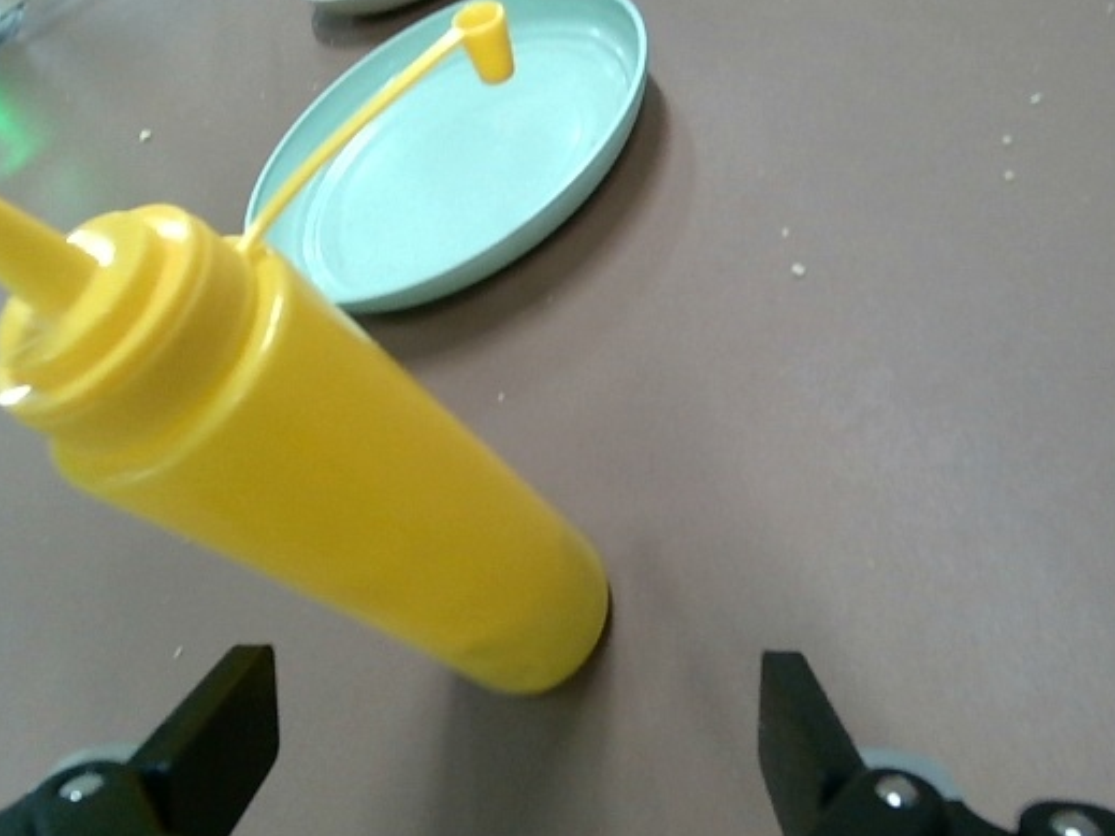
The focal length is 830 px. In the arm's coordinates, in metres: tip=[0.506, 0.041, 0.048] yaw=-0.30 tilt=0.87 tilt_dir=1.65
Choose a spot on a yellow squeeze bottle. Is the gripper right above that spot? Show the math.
Yellow squeeze bottle: pixel (192, 379)
Where the gripper would land: (626, 735)
Gap right in the picture: about -0.008 m
Gap up in the picture: about 0.014 m
Picture right, in the arm's axes = (cos(yaw), sin(yaw)) = (cos(-0.30), sin(-0.30)) = (0.955, -0.296)
Picture up, in the arm's axes = (-sin(yaw), cos(yaw)) = (0.296, 0.955)
Move = gap right * picture right + gap up * picture up = -0.008 * (0.955, -0.296) + 0.014 * (0.296, 0.955) = (-0.003, 0.016) m
Target = tip + move = (0.506, 0.041) + (-0.003, 0.016) = (0.503, 0.057) m
Length of the move = sqrt((-0.003)^2 + 0.016^2) = 0.016 m
Lined up (within 0.02 m)? 0.016 < 0.02, so yes
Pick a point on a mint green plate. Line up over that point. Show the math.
Mint green plate: pixel (469, 170)
Where the gripper would land: (626, 735)
Gap right in the picture: about -0.058 m
Gap up in the picture: about 0.242 m
Picture right, in the arm's axes = (cos(yaw), sin(yaw)) = (cos(-0.30), sin(-0.30)) = (0.955, -0.296)
Picture up, in the arm's axes = (-sin(yaw), cos(yaw)) = (0.296, 0.955)
Move = gap right * picture right + gap up * picture up = -0.058 * (0.955, -0.296) + 0.242 * (0.296, 0.955) = (0.016, 0.248) m
Target = tip + move = (0.506, 0.041) + (0.016, 0.248) = (0.522, 0.289) m
Length of the move = sqrt(0.016^2 + 0.248^2) = 0.249 m
Lined up before the move (within 0.02 m)? 0.249 >= 0.02, so no
